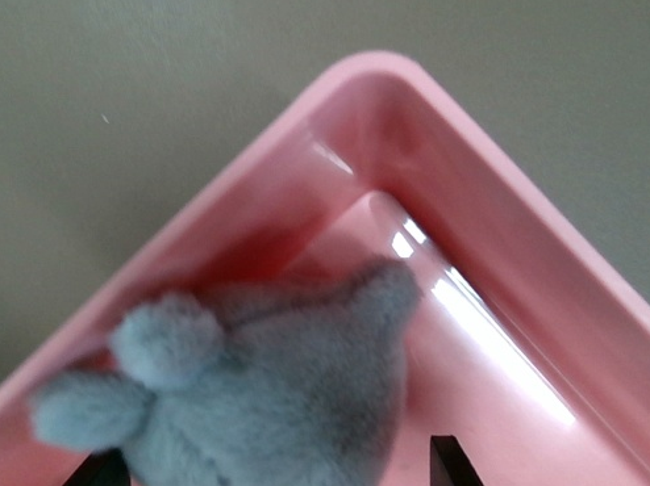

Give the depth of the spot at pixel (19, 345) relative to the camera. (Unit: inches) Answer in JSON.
{"estimate_in": 9}

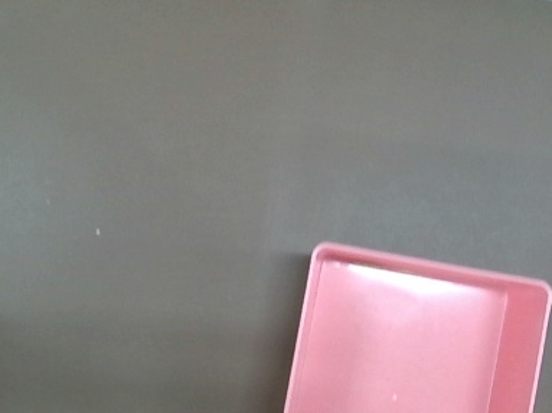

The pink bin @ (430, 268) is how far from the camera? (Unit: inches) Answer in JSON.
{"estimate_in": 22}

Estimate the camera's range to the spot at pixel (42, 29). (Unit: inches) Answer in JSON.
{"estimate_in": 28}

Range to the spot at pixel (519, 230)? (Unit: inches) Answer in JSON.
{"estimate_in": 25}

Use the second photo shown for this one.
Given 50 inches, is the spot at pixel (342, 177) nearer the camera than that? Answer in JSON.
{"estimate": true}

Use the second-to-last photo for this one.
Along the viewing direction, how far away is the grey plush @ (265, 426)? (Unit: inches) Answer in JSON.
{"estimate_in": 5}

